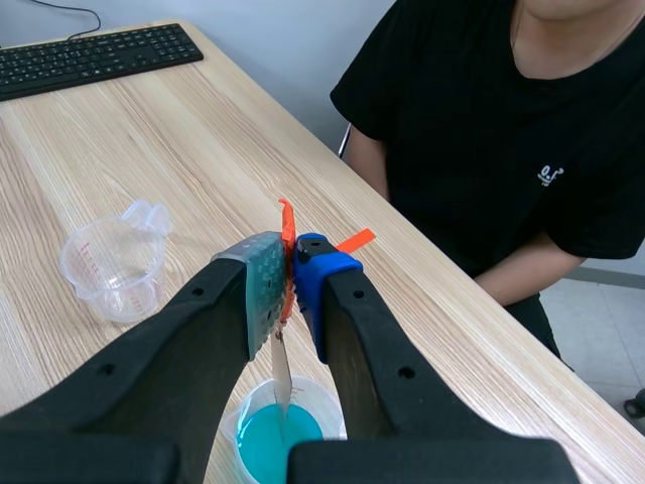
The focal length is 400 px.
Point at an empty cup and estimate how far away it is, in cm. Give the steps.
Position in the image: (114, 262)
Edges: (104, 318), (117, 216)
Size in pixels = √((117 - 104)² + (318 - 216)²) = 103 px
Real size ≈ 10.8 cm
Depth = focal length · real size / size in pixels = 400 · 10.8 / 103 = 41.9 cm
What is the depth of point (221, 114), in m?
0.669
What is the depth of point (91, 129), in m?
0.598
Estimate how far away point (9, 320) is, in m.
0.412
